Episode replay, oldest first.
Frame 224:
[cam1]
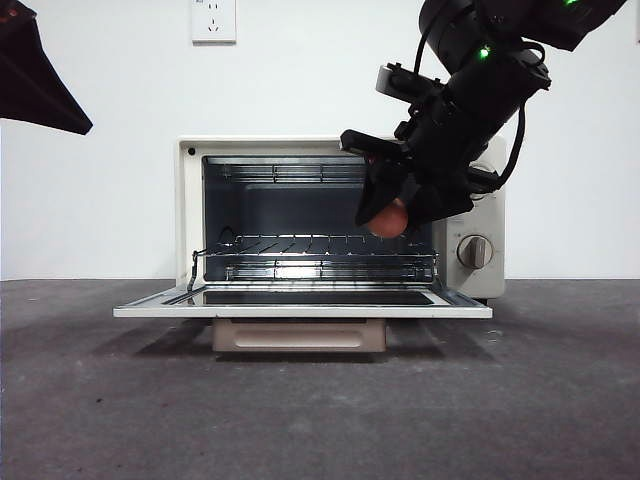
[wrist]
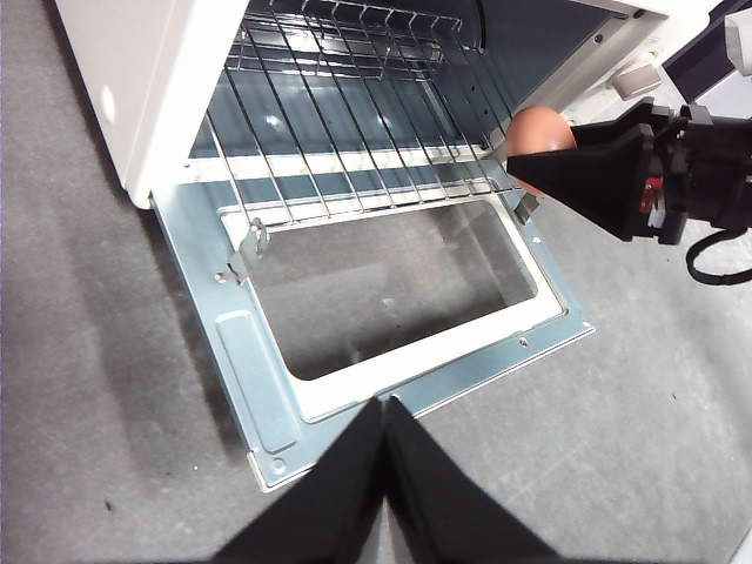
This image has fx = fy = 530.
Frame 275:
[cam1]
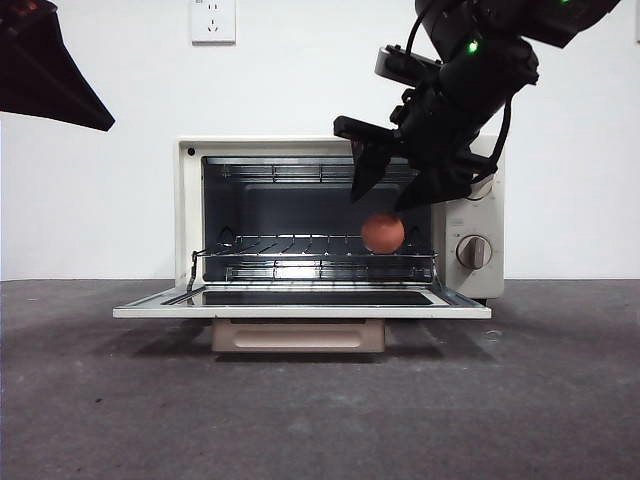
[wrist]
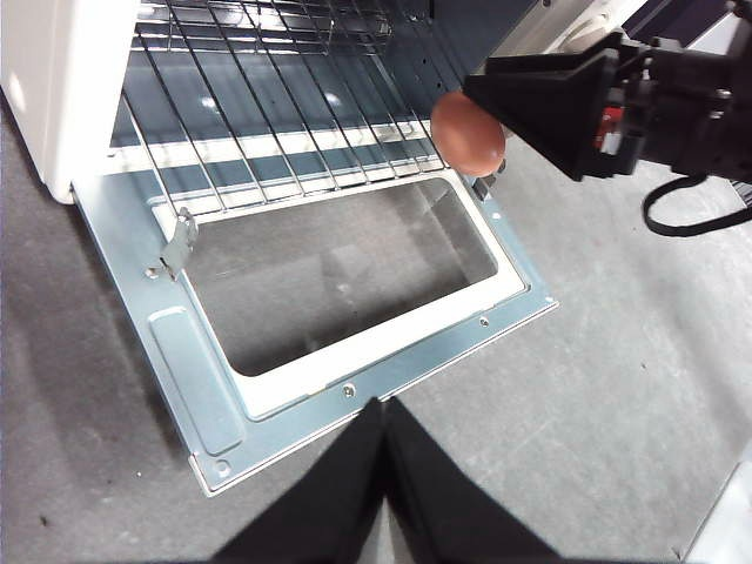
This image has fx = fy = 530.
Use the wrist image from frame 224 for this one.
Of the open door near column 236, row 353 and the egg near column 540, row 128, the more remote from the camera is the egg.
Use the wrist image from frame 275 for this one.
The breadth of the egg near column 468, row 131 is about 1.5 inches.
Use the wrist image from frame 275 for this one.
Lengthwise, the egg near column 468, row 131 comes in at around 2.2 inches.
